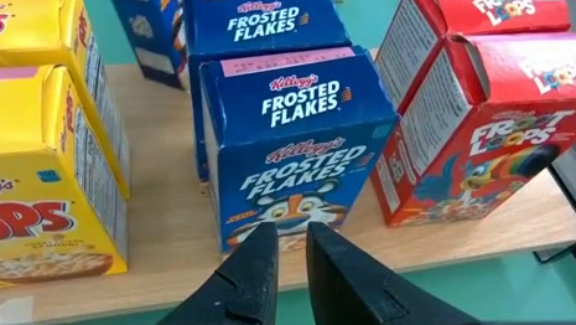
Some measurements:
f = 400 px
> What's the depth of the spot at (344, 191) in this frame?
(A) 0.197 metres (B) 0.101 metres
(A)
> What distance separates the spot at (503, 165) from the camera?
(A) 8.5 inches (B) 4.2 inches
(A)
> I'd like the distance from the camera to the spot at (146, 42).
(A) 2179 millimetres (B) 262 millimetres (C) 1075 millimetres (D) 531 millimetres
(B)
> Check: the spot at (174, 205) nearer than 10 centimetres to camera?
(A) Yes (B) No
(B)
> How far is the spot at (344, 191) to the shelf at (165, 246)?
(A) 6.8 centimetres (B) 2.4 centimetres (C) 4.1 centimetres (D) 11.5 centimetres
(D)
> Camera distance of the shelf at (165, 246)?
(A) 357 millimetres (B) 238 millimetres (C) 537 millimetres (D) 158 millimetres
(B)
